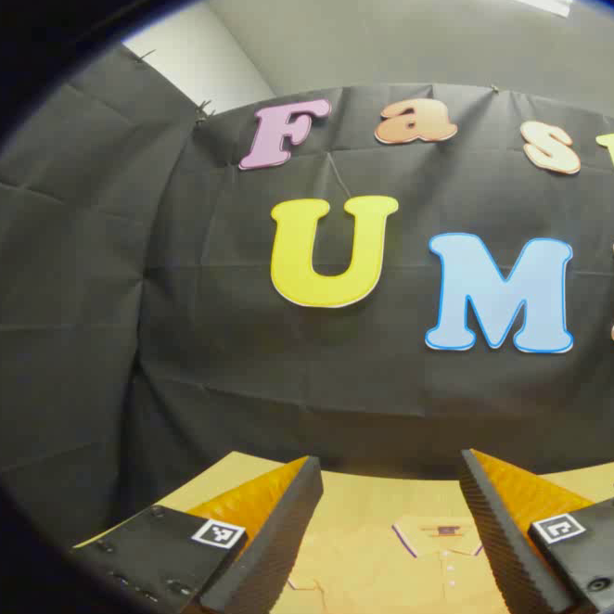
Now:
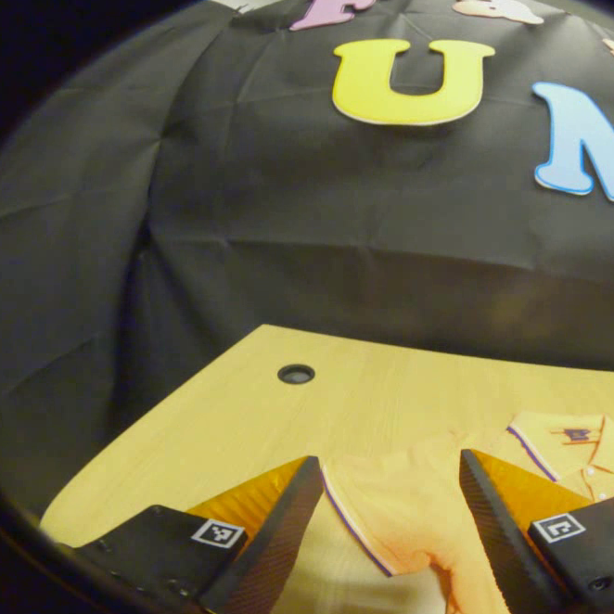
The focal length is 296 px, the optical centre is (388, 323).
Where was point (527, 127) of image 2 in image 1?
[421, 291]
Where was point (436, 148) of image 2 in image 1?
[351, 321]
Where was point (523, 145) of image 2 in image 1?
[418, 310]
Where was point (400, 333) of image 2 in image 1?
[333, 461]
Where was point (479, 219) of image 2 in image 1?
[380, 379]
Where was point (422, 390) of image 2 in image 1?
[337, 503]
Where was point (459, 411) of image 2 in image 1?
[358, 518]
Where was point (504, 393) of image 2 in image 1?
[396, 506]
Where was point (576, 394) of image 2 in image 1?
[461, 504]
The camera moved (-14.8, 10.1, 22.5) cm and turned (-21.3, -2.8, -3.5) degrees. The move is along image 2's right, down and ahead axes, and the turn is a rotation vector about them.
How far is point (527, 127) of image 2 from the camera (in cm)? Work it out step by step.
In image 1: (421, 291)
Lens distortion: too large to triangulate
Estimated depth ≈ 41.5 cm
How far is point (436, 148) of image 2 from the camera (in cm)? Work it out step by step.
In image 1: (351, 321)
Lens distortion: too large to triangulate
Estimated depth ≈ 45.4 cm
